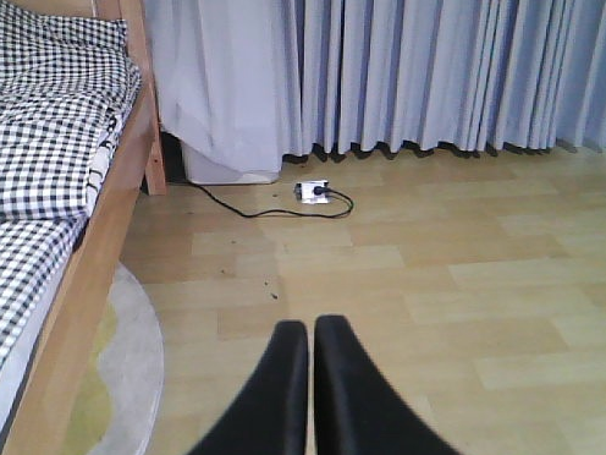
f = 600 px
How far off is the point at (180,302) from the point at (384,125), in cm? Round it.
roughly 112 cm

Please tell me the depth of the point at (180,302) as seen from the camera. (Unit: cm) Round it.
The depth is 160 cm.

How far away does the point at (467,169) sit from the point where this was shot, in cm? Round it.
229 cm, roughly.

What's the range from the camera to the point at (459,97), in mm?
2269 mm or so.

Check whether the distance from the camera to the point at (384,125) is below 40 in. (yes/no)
No.

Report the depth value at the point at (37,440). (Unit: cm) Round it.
Roughly 85 cm from the viewpoint.

